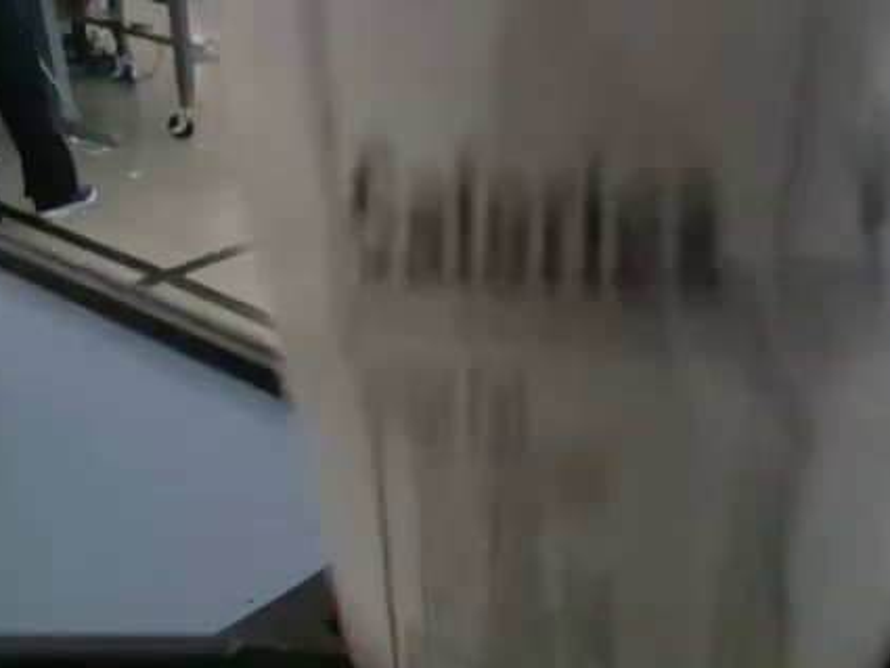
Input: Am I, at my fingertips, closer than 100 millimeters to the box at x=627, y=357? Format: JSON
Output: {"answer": true}
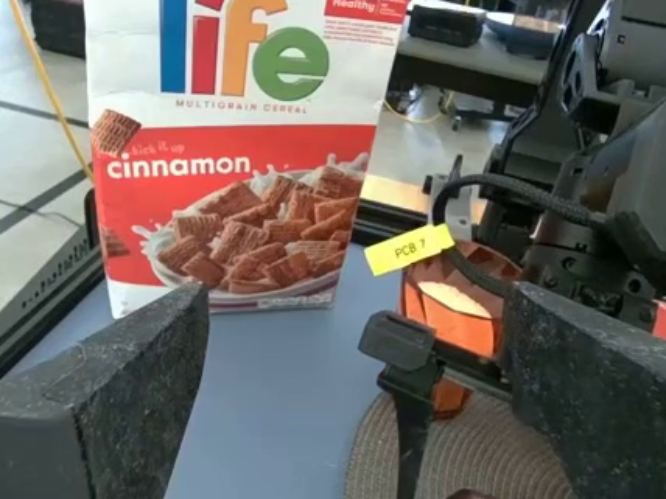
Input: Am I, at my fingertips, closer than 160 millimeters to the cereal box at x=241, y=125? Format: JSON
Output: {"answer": false}
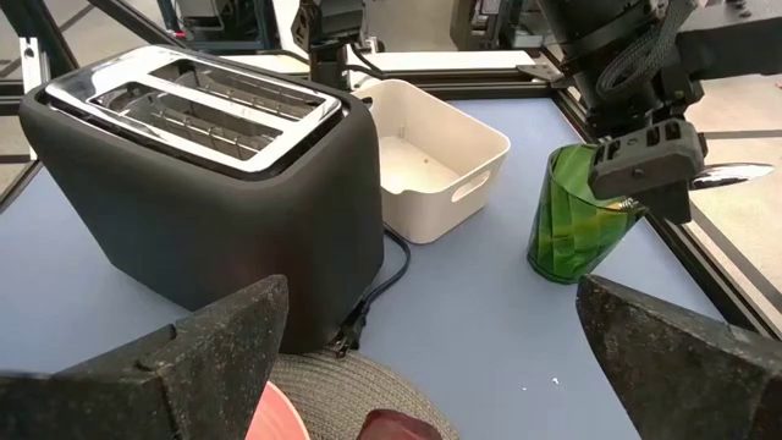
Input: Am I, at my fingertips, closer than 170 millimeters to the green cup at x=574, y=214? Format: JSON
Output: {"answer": false}
